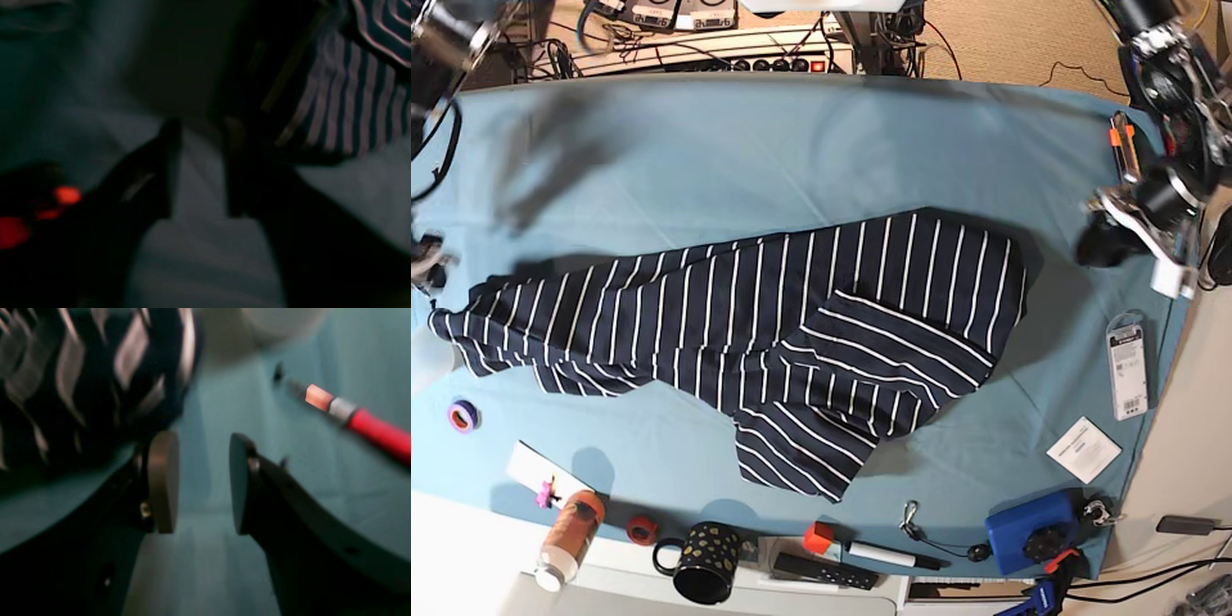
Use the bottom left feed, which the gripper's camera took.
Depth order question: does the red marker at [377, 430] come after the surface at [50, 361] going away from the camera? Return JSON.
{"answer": true}

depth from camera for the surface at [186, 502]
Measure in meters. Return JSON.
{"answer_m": 0.203}

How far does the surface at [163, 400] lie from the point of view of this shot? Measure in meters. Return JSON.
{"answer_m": 0.200}

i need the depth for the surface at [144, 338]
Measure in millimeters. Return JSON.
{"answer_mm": 186}

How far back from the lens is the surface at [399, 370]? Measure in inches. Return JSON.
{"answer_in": 9.1}

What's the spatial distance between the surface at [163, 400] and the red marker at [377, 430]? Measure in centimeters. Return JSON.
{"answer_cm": 20.1}

